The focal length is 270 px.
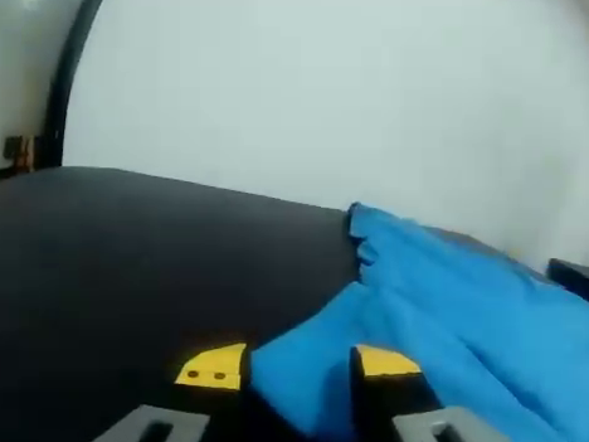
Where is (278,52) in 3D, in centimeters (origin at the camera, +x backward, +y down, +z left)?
(-52.4, -38.7, 4.0)

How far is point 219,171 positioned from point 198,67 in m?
0.257

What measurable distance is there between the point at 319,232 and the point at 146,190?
0.973 ft

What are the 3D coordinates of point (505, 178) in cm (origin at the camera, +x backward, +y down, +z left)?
(-68.9, -15.3, -71.1)

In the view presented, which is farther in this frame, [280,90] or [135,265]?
[280,90]

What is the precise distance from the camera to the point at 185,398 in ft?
0.210

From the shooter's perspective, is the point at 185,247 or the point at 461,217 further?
the point at 461,217

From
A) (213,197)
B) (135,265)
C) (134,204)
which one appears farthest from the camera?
(213,197)

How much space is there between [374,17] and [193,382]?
764 millimetres

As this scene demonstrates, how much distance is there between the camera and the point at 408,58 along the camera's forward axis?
21.82 inches

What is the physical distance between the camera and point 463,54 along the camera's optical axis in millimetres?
558

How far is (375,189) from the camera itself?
2.114ft

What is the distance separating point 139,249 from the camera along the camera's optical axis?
204 mm

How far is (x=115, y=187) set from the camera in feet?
1.258

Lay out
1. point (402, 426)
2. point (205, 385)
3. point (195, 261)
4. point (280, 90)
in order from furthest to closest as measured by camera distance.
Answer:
point (280, 90)
point (195, 261)
point (205, 385)
point (402, 426)

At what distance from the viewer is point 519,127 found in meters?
0.641

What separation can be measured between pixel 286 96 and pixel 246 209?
29.9cm

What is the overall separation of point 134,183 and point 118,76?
1.042 feet

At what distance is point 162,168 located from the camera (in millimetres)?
566

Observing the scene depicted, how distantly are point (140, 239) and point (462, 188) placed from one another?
0.796 metres

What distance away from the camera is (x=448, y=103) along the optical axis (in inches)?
23.57

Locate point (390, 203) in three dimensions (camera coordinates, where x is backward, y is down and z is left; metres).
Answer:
(-0.659, -0.047, -0.248)

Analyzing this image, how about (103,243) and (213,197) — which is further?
(213,197)
